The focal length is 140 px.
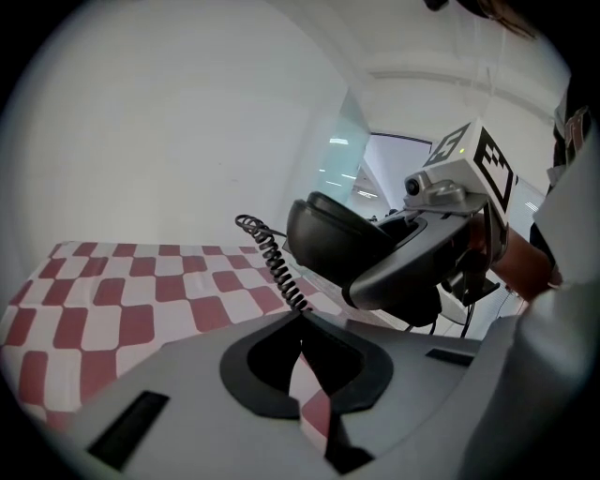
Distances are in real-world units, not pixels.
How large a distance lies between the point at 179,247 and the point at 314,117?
1.455 m

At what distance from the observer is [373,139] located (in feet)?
6.505

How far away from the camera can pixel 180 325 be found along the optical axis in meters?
0.180

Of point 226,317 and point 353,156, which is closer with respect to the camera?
point 226,317

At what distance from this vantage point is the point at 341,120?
1.185 metres

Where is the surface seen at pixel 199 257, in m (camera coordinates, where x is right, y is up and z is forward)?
(-0.305, -0.050, 0.377)

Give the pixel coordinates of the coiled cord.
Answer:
(273, 259)

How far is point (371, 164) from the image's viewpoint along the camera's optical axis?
2.527 meters

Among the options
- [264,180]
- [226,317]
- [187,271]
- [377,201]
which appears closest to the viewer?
[226,317]

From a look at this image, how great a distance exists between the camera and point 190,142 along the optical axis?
2.006 ft

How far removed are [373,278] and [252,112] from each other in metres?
1.190

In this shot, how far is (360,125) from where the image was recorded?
142.0 cm

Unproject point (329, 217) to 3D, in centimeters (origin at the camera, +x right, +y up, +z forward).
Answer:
(1.9, 1.5, 8.8)

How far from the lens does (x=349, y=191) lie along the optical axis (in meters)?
1.892

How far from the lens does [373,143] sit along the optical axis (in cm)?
217.3

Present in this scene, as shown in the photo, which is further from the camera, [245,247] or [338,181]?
[338,181]

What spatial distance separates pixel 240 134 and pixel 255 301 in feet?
3.377

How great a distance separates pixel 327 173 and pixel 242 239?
108.2cm
